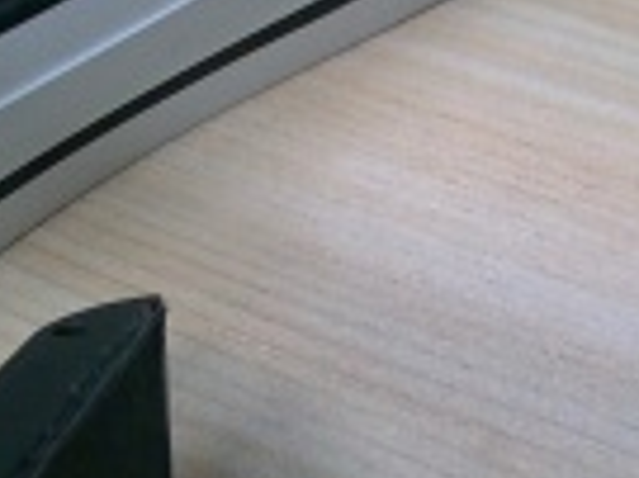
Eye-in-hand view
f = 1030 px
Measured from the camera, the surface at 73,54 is 11.4 cm away.
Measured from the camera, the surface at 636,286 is 11.8 cm away.
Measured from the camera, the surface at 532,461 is 10.8 cm away.
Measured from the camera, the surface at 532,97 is 13.4 cm away.
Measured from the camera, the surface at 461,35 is 14.1 cm away.
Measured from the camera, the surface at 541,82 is 13.5 cm away.
